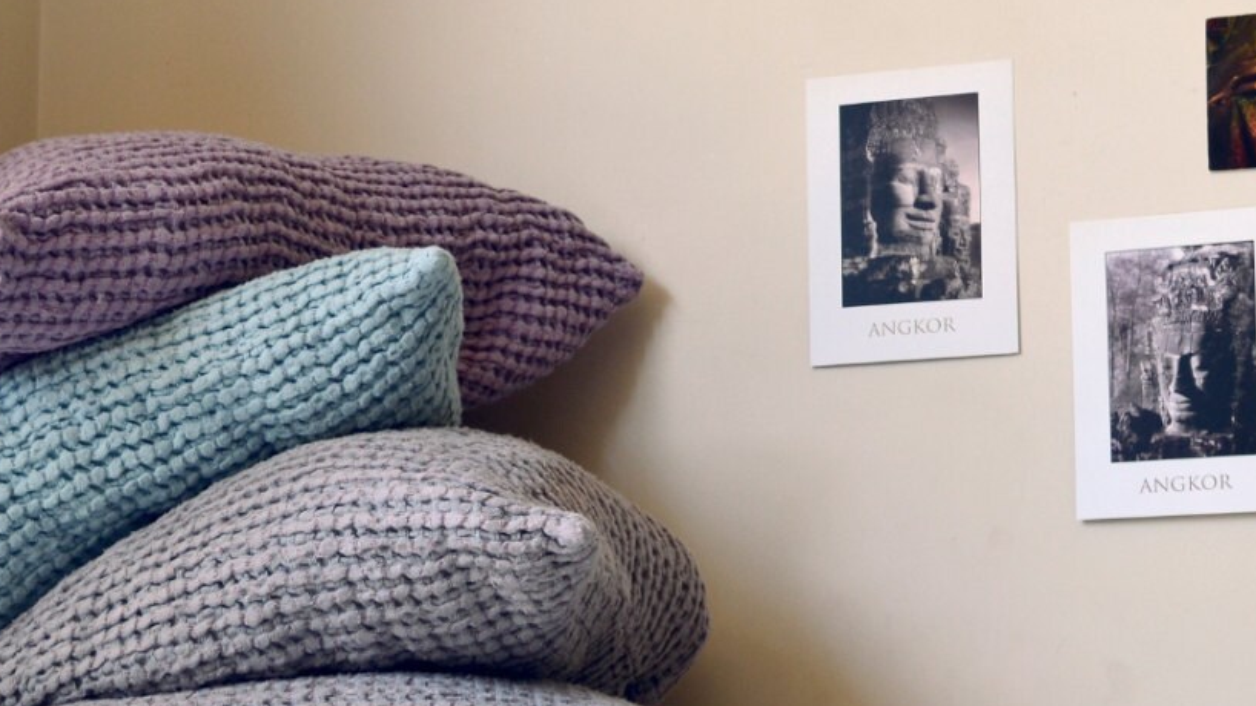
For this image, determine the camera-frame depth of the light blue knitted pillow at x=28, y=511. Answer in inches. 46.0 in
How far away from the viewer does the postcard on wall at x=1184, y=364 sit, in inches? 54.9 in
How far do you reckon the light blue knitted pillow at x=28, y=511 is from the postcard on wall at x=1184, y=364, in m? 0.635 m
